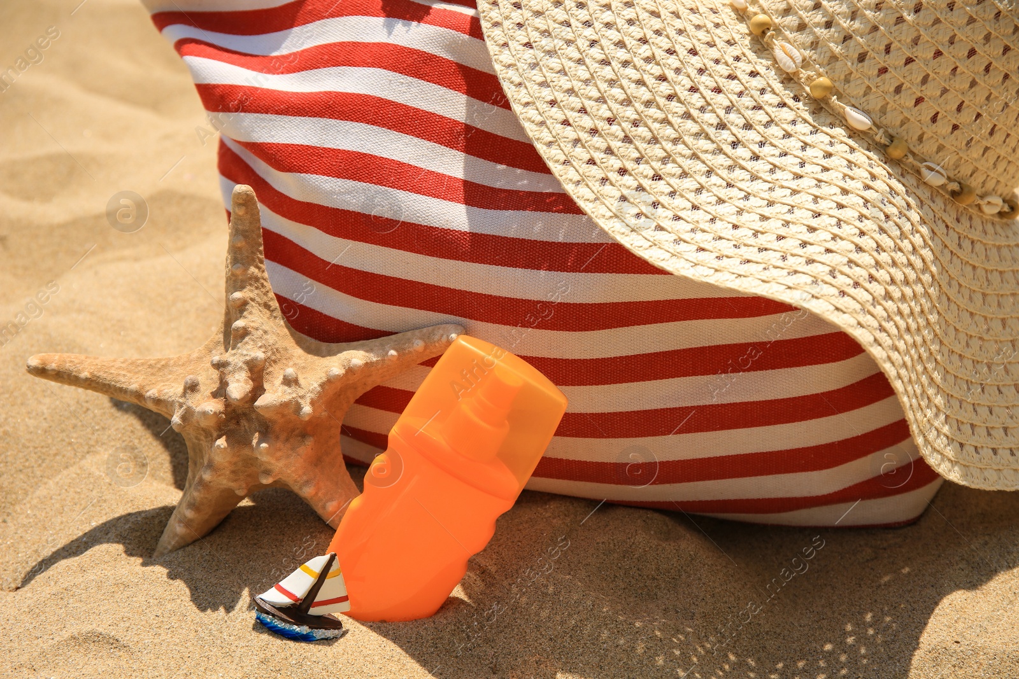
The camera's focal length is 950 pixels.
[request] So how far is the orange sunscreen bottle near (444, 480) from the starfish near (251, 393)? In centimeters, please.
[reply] The distance is about 11.6 centimeters.
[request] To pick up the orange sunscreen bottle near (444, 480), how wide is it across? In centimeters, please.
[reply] I'd put it at 6.5 centimeters.
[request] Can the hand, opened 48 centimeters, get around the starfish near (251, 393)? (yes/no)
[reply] Yes.
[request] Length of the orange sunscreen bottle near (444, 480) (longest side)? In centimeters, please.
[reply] around 15.4 centimeters
